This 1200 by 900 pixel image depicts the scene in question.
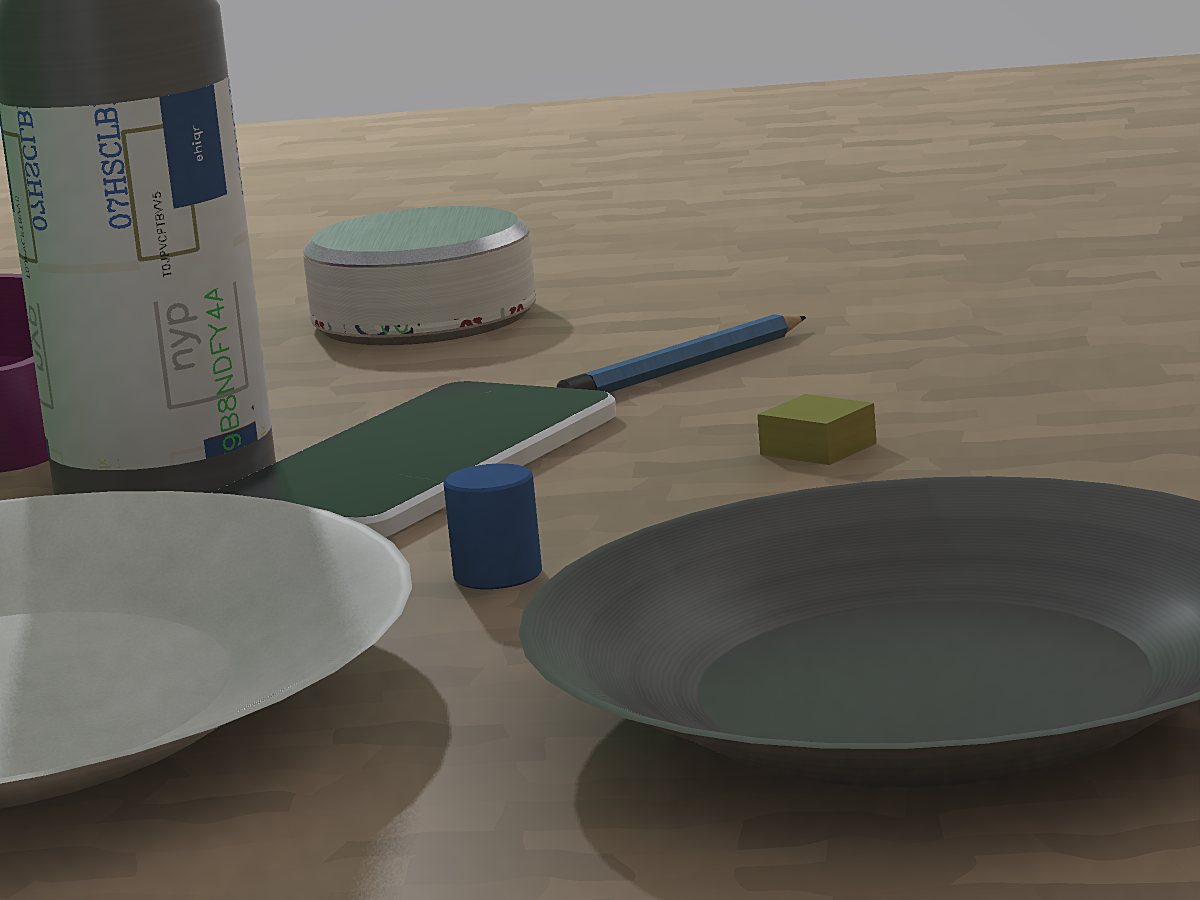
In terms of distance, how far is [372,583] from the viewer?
2.427 ft

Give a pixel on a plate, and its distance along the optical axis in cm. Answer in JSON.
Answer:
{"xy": [890, 626], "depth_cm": 72.3}

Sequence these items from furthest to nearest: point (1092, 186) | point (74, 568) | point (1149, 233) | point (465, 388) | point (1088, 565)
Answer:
point (1092, 186), point (1149, 233), point (465, 388), point (74, 568), point (1088, 565)

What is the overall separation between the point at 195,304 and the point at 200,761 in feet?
0.726

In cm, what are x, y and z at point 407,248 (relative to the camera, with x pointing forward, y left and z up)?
(105.8, 7.0, 7.3)

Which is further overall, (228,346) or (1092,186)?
(1092,186)

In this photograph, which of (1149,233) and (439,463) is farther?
(1149,233)

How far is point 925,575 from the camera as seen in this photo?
74.5 cm

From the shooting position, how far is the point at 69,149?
2.803 feet

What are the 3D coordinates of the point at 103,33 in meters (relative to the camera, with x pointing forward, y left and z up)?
(0.844, 0.143, 0.120)

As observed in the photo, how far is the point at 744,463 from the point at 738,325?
141 millimetres

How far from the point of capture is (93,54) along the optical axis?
2.774 ft

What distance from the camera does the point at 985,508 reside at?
0.757 m

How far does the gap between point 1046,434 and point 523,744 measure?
26.6 cm

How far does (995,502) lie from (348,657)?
18.2cm

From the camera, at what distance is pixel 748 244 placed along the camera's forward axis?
1179 millimetres

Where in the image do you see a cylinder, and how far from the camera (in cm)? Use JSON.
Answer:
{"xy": [493, 526], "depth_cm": 78.4}

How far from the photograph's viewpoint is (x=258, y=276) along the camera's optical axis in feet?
3.943

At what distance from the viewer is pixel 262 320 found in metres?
1.124
